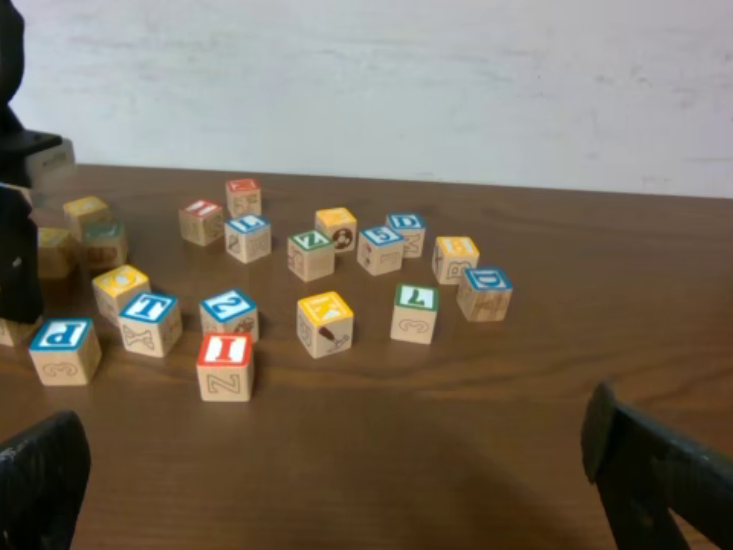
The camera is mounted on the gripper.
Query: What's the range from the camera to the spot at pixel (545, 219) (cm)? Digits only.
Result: 55.5
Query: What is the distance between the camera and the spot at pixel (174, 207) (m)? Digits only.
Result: 0.510
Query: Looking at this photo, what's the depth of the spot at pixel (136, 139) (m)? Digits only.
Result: 0.575
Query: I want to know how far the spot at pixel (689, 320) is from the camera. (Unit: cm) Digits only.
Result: 41.8
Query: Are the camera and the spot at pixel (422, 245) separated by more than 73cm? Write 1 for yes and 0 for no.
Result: 0
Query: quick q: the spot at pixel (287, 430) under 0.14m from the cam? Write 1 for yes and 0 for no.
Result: 0
